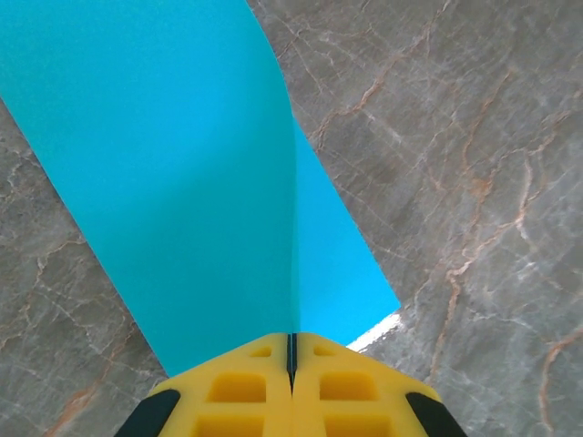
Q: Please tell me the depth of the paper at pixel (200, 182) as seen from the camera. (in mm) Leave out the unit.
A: 138
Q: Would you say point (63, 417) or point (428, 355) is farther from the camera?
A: point (428, 355)
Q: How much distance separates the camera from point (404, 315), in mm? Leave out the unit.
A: 157
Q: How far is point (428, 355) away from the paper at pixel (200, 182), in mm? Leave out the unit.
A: 123
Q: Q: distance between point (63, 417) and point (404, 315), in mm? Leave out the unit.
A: 136
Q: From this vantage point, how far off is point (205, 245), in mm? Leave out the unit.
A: 137
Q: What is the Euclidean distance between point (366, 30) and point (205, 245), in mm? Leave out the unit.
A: 124
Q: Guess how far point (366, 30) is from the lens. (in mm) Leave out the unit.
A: 168
